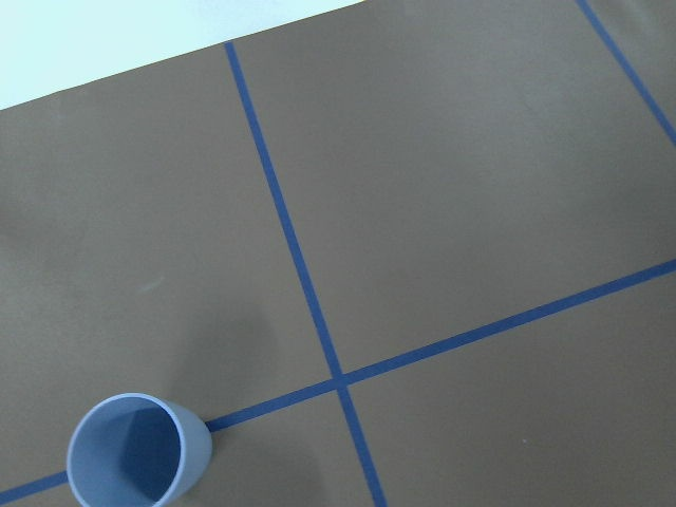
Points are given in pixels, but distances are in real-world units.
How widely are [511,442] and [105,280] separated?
0.396 m

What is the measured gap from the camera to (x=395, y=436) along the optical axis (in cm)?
41.5

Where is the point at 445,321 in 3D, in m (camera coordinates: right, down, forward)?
(0.096, 0.059, 0.445)

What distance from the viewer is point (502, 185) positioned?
484 mm

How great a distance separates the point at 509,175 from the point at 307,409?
296mm

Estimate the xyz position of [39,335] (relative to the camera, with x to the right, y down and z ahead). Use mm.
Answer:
(-279, 74, 458)

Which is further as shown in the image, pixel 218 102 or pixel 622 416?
pixel 218 102

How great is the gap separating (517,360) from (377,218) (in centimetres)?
18.1

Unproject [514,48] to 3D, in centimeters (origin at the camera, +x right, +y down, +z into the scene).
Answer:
(19.3, -22.8, 53.7)

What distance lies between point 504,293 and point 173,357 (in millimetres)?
307

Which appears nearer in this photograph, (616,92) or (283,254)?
(283,254)

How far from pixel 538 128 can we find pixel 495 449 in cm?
31.5

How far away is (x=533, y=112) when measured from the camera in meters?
0.509

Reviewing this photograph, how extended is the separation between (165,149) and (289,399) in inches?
11.36

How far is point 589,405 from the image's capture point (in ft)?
1.364

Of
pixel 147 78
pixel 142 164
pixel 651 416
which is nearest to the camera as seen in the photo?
pixel 651 416

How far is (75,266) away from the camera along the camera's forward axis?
478mm

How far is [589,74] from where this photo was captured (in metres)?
0.521

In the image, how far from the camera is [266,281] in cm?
46.4

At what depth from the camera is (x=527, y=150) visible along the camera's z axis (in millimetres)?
495

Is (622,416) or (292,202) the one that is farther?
(292,202)

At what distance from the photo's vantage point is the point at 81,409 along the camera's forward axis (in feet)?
1.429

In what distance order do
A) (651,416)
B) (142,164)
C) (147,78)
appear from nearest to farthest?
(651,416) → (142,164) → (147,78)
